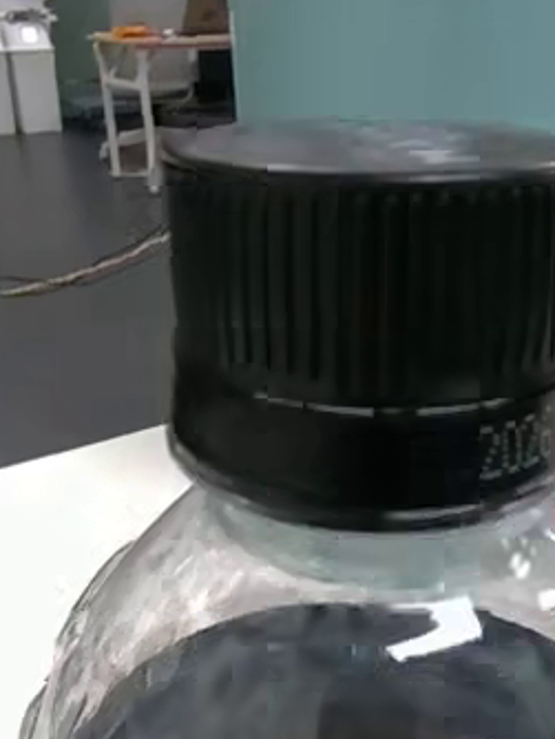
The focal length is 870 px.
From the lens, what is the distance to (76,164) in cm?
526.8

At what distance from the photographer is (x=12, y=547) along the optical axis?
34.0 cm

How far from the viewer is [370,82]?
266 mm

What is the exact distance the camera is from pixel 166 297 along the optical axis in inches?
126.49

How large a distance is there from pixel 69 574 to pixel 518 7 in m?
0.24

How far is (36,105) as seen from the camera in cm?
607.8

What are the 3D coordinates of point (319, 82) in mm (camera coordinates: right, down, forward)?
(14, -86, 275)

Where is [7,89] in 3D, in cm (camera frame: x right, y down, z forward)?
(-169.7, -175.9, 596.9)

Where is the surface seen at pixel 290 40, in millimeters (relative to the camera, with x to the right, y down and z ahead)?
(5, -99, 277)

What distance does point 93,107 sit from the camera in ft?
20.56

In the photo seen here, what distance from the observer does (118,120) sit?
555.3cm

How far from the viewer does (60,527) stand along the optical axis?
0.35 meters

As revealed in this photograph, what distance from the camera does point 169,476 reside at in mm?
383
